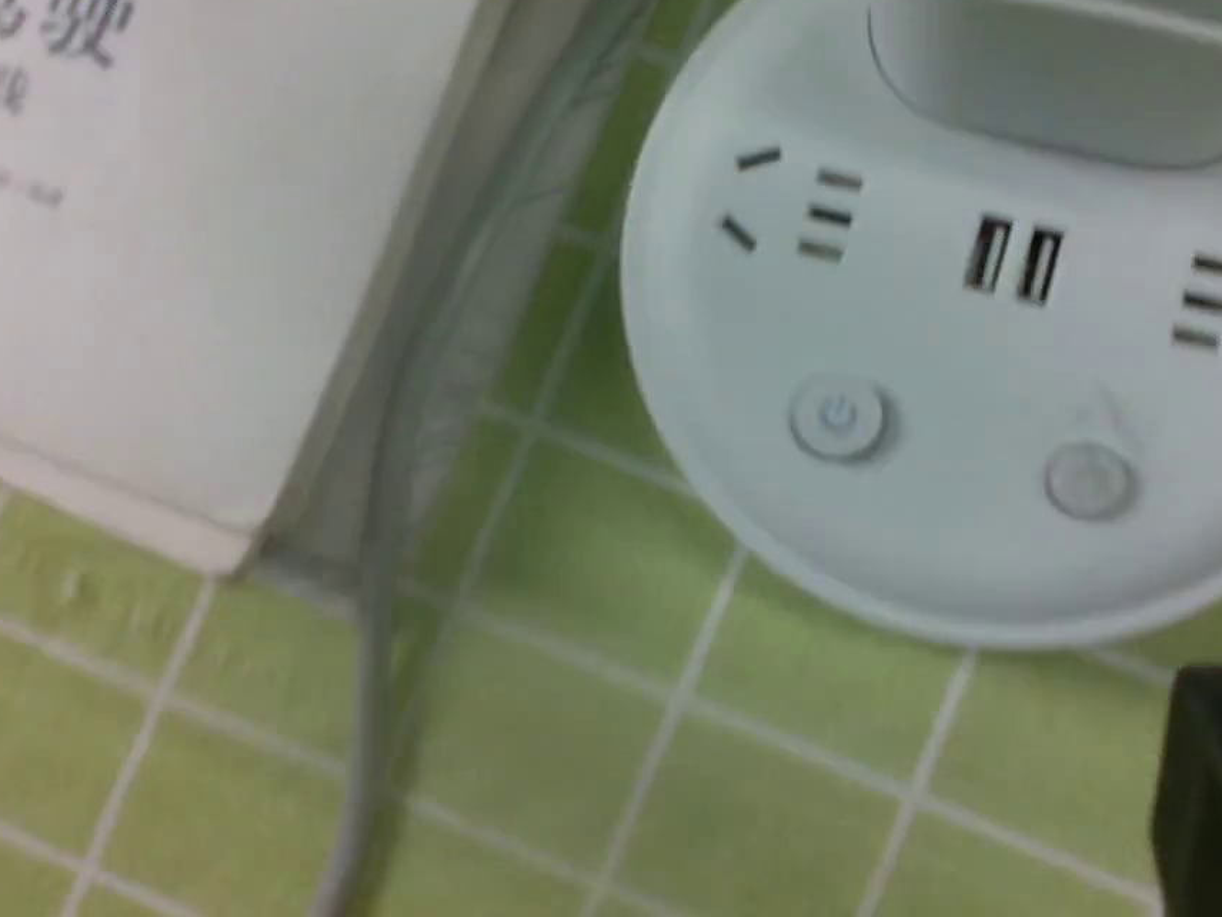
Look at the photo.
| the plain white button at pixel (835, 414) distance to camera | 211 mm |
